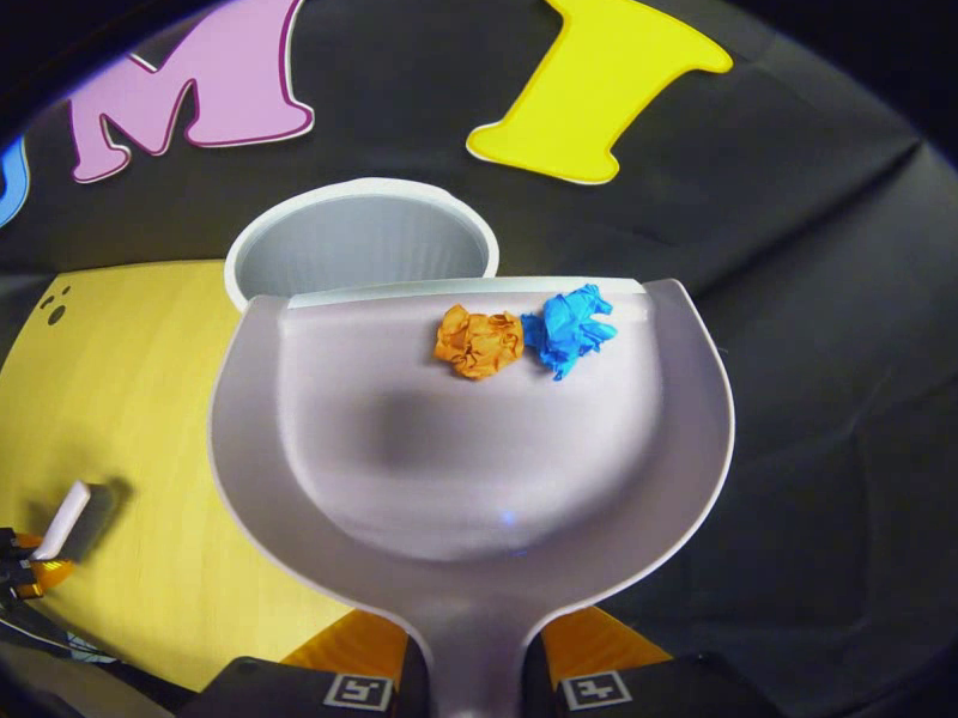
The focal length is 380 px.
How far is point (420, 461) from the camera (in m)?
0.165
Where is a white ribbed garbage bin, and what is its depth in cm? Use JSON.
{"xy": [362, 239], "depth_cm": 35.4}
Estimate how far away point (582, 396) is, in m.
0.168
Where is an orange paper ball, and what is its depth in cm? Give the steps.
Position in the image: (478, 341)
Edges: (436, 337), (523, 351)
Size in pixels = sqrt((523 - 436)^2 + (351 - 337)^2) = 88 px
True size ≈ 4.0 cm
Depth = focal length * true size / size in pixels = 380 * 4.0 / 88 = 17.3 cm
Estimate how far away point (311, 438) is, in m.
0.168
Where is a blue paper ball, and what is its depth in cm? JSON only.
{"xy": [568, 328], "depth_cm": 16.6}
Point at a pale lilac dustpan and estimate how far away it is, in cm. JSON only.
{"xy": [470, 455], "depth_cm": 16.5}
